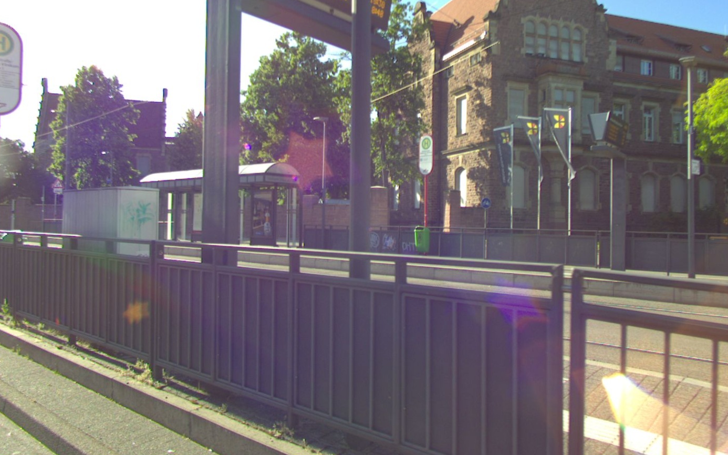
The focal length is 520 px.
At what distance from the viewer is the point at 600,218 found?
116 ft

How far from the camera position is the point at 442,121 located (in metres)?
37.5

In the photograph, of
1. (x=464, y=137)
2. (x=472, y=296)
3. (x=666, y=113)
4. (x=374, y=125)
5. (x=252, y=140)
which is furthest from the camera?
(x=252, y=140)

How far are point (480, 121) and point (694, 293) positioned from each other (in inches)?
977

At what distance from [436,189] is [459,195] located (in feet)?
20.9

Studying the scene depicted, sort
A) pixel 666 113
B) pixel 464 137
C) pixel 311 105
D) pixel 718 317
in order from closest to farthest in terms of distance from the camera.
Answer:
pixel 718 317, pixel 464 137, pixel 666 113, pixel 311 105

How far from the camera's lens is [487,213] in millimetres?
32403

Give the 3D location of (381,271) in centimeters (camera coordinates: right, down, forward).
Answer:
(43, 111, 1370)

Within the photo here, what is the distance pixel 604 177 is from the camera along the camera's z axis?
35.3 m

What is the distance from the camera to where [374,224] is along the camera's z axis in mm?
2669

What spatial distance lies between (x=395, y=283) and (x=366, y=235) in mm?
9958

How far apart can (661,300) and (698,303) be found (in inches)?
22.0

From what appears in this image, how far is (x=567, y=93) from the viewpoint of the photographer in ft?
109

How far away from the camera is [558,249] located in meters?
13.3

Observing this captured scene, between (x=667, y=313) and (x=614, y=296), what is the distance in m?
1.50

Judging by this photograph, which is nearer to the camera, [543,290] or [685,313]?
[685,313]

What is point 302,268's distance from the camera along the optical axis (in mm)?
15675

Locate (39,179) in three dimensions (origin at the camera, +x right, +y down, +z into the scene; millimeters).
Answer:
(-37267, -5324, 58427)

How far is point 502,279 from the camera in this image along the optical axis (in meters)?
11.7

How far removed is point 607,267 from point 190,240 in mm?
11351

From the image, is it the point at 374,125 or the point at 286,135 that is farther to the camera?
the point at 286,135

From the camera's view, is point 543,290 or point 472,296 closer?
point 472,296

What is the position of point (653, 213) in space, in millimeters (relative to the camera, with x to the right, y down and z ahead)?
(20285, -985, 37743)
